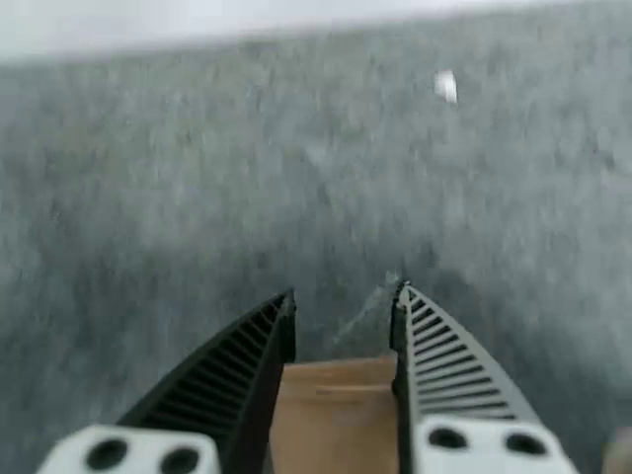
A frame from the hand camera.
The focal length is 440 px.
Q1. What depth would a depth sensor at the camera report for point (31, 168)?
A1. 21.6 centimeters

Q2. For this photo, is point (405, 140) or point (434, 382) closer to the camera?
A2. point (434, 382)

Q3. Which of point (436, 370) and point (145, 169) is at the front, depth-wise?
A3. point (436, 370)

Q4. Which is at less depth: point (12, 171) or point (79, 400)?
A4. point (79, 400)

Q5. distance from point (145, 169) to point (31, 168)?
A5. 5.7 centimeters

